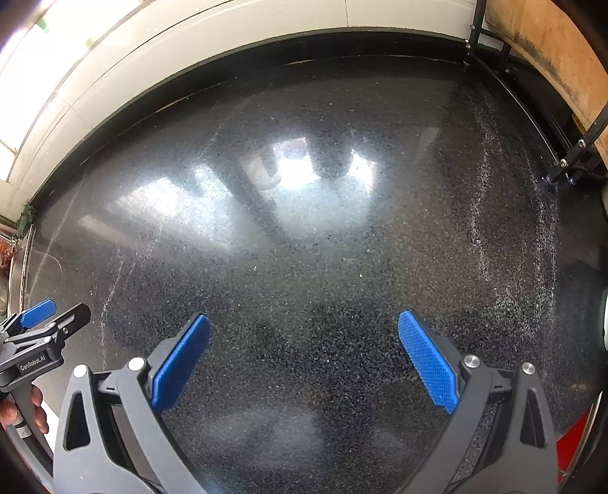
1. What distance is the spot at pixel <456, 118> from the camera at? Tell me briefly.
Maybe 17.4cm.
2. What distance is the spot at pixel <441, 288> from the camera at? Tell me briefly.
Maybe 13.7cm.
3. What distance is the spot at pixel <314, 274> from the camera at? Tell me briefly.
Maybe 15.4cm.
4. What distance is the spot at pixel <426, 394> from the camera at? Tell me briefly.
Maybe 11.8cm.
